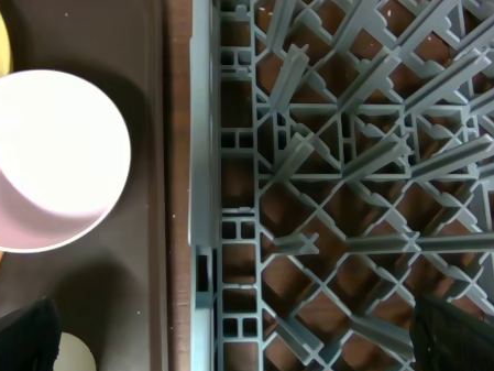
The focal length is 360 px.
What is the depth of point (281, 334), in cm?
24.6
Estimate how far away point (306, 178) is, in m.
0.265
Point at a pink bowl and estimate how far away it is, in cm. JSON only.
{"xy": [31, 160], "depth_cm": 26.0}
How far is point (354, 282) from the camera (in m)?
0.263
